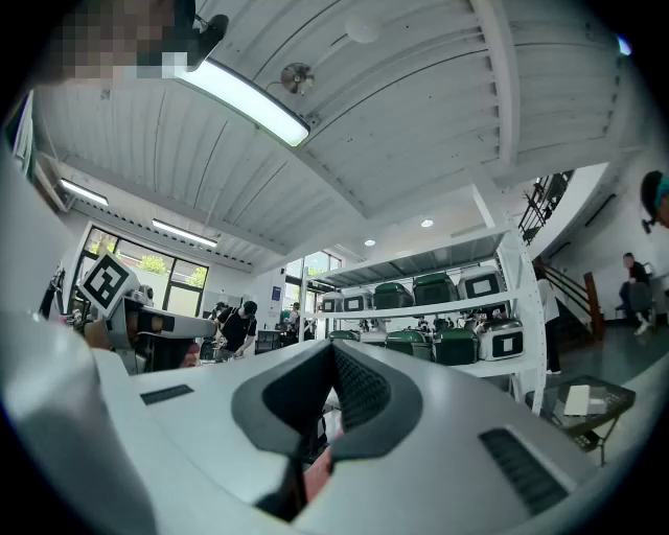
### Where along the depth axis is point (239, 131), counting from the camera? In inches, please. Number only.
42.7

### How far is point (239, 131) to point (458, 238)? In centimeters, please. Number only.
205.6

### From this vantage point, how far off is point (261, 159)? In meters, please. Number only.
1.423

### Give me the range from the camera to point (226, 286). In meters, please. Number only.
3.854

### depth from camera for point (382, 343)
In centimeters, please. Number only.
123.1

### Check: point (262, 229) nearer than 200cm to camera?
No

